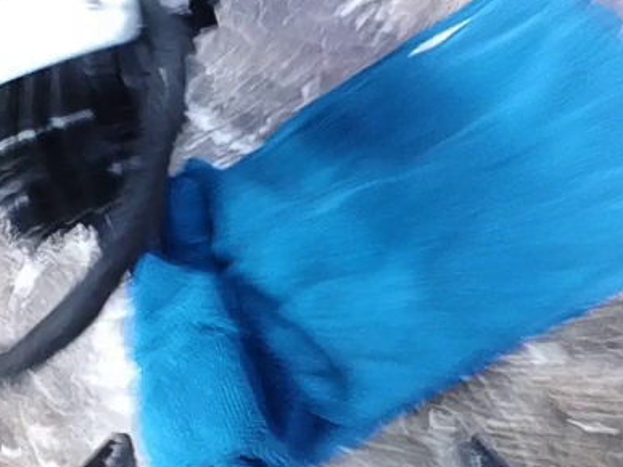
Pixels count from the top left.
please estimate depth for the spot at pixel column 451, row 185
(in inches) Answer in a sentence.
The spot at pixel column 451, row 185 sits about 7.8 inches away.
Tell me how far into the scene the spot at pixel column 292, row 81 sits, measured from the camera. (in inches) Tell me briefly.
Close to 10.2 inches.
Looking at this photo, what's the depth of the spot at pixel column 509, row 82? (in inches) Answer in a sentence.
The depth is 8.3 inches.
What's the additional depth of the spot at pixel column 358, row 110 compared with the spot at pixel column 145, row 388? (in inches) Tell me briefly.
Around 2.8 inches, I think.
closer to camera: the spot at pixel column 163, row 409 or the spot at pixel column 512, row 279? Tell me briefly.
the spot at pixel column 163, row 409
Report the point-to-point distance between the spot at pixel column 145, row 388 and the spot at pixel column 451, row 185. (in inches) Tell me briefly.
Around 5.0 inches.
